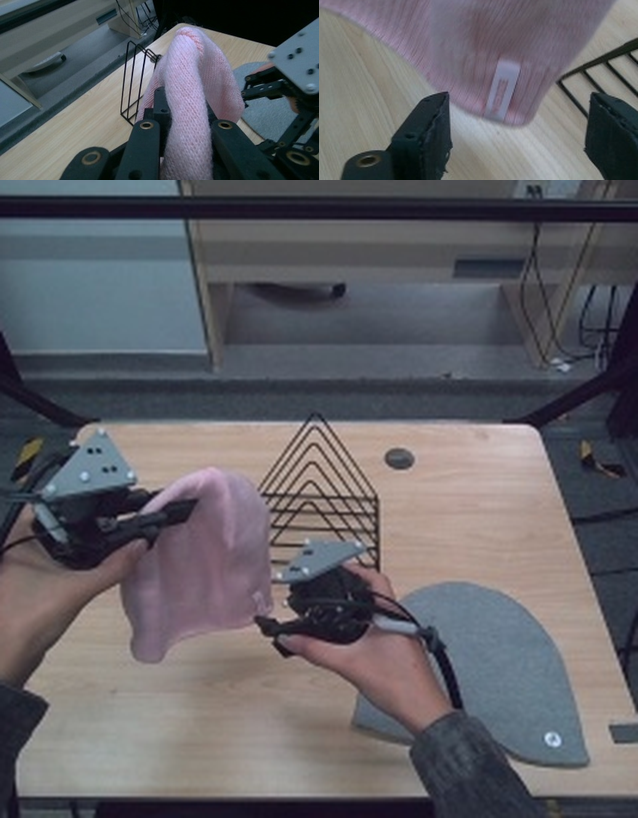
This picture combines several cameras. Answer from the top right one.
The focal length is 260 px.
> Distance of the point at (393, 98) from the lens? Measure in cm. Round it. Return JSON.
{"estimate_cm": 27}
> the depth at the point at (369, 157)? Measure in cm. Round it. Return JSON.
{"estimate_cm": 7}
> distance camera the point at (474, 173)
Measure in cm. Round it. Return JSON.
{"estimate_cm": 22}
> For this image, determine the depth of the point at (631, 47). Measure in cm. Round it. Return JSON.
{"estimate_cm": 29}
> please estimate depth for the point at (411, 178)
Measure in cm. Round it. Return JSON.
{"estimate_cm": 7}
> How long would a straight line from the point at (411, 178) to the point at (631, 47) be? Measure in cm. Round it. Return JSON.
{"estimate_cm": 30}
> Find the distance between the point at (377, 87) and the camera. Measure in cm. Round it. Return JSON.
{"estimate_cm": 27}
